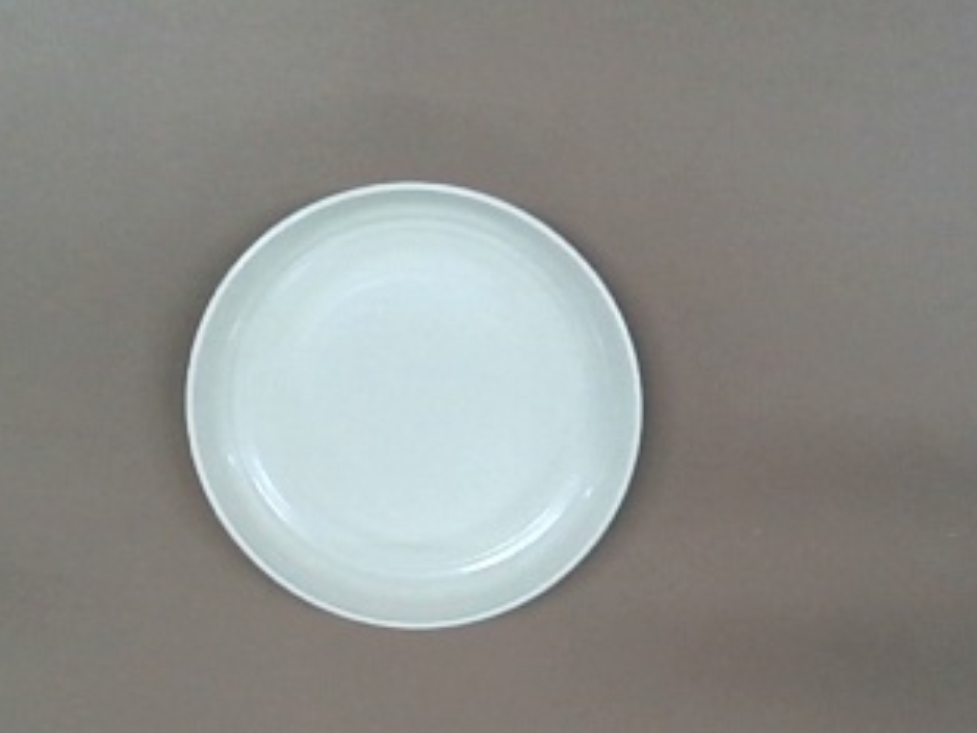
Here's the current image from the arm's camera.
### Locate the beige plate and estimate the distance from the camera (millimeters).
column 413, row 407, 549 mm

